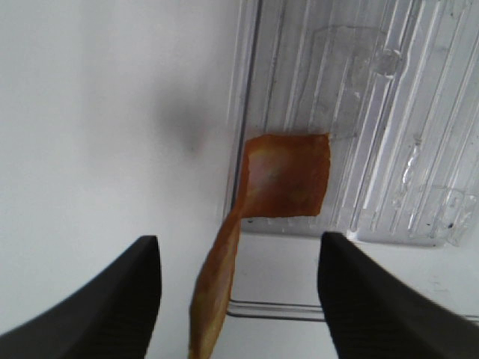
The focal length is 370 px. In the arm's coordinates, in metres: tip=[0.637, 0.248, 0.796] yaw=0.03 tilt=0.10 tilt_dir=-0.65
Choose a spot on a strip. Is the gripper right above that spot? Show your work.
Strip: at (284, 176)
Spot straight below the gripper: (226, 172)
Offset right in the image ~ 0.027 m
Offset up in the image ~ 0.001 m
Image right, in the arm's axes = (cos(yaw), sin(yaw)) = (cos(0.03), sin(0.03)) = (1.000, 0.030)
Image up, in the arm's axes = (-sin(yaw), cos(yaw)) = (-0.030, 1.000)
Move = offset right * image right + offset up * image up = 0.027 * (1.000, 0.030) + 0.001 * (-0.030, 1.000) = (0.027, 0.002) m
Target = tip + move = (0.637, 0.248) + (0.027, 0.002) = (0.664, 0.250) m
Length of the move = sqrt(0.027**2 + 0.002**2) = 0.027 m
Lined up (within 0.02 m)? 0.027 >= 0.02, so no
